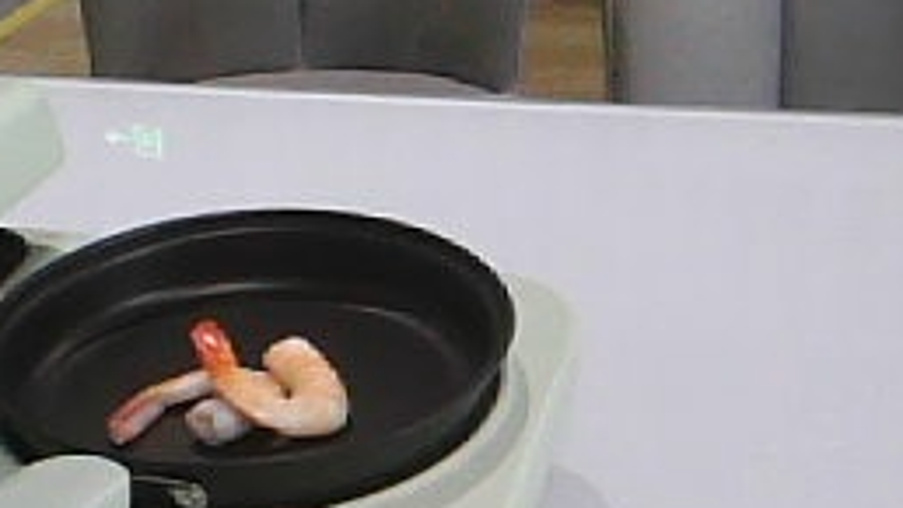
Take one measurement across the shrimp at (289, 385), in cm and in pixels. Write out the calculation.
Physical span ≈ 4.2 cm
Opposite edges: (204, 368), (345, 397)
Span in the image = √((345 − 204)² + (397 − 368)²) = 144 px
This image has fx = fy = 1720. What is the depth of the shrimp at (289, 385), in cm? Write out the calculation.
Distance = focal length × physical span / span in the image = 1720 × 4.2 / 144 = 50.2 cm
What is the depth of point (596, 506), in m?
0.567
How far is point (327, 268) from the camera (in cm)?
58.4
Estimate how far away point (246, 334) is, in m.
0.565
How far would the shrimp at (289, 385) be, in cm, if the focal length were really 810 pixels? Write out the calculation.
Distance = focal length × physical span / span in the image = 810 × 4.2 / 144 = 23.6 cm
